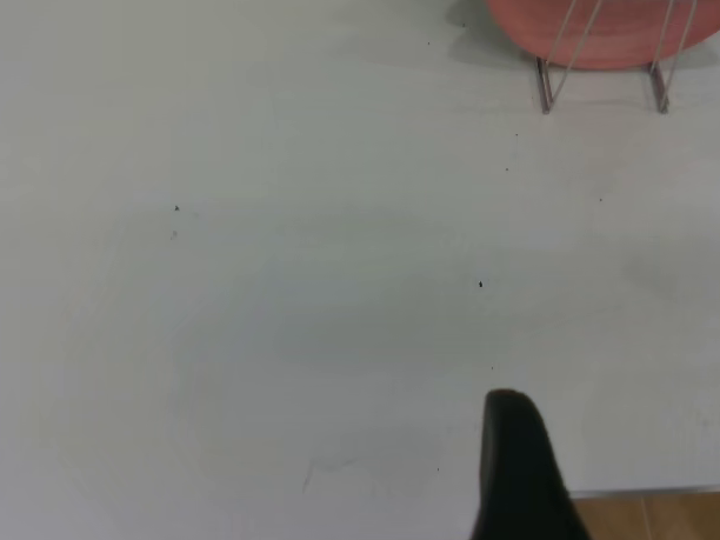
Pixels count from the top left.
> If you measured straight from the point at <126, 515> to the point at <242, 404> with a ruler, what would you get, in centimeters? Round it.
It's about 9cm.
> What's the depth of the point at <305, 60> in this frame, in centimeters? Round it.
56cm or so.
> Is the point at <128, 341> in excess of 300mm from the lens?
yes
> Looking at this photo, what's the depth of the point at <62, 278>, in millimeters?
I'd say 485mm.
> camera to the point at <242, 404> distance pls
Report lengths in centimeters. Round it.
I'd say 44cm.
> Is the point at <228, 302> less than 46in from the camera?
yes
